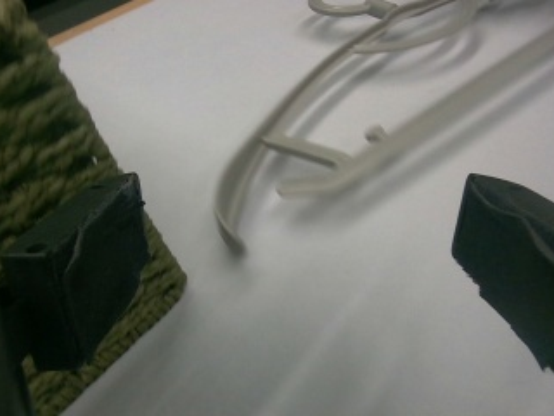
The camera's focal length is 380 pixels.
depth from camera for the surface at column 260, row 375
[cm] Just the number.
13.7
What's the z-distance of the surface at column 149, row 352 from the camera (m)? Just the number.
0.149
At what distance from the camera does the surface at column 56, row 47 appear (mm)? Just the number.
391
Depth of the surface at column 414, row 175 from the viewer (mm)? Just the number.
196
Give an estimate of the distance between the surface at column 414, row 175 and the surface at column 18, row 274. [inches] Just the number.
7.0
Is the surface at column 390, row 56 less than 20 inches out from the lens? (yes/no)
Yes
